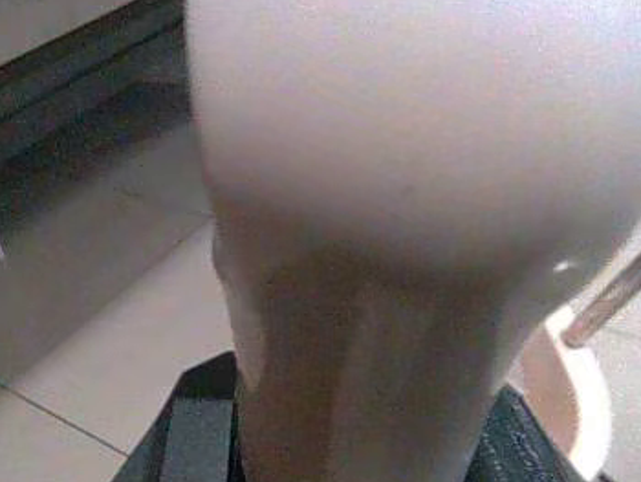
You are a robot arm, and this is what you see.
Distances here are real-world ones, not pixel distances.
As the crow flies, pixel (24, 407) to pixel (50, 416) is 1.8 inches.
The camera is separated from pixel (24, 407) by 39.3 inches.
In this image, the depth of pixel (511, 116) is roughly 2.1 inches.
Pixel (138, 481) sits 2.6 inches from the camera.
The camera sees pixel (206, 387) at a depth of 2.9 inches.
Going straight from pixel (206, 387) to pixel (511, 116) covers 1.6 inches.
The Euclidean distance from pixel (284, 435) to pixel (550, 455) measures 1.0 inches.
